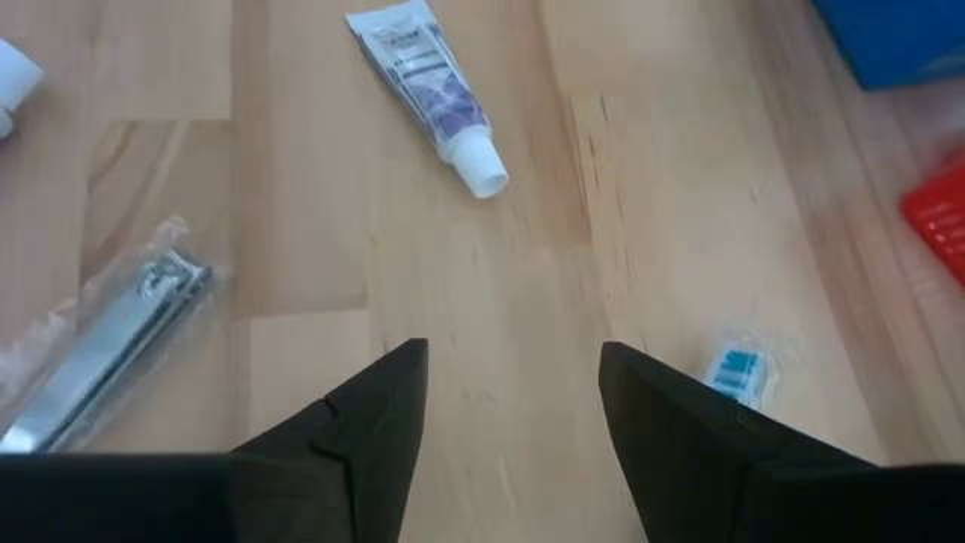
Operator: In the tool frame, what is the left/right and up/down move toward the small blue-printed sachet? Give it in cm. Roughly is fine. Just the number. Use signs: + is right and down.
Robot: (+9, +4)
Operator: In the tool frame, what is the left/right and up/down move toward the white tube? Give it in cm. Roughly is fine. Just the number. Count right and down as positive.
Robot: (-3, -6)
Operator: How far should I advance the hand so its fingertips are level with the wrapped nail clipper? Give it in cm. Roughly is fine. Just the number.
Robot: 4
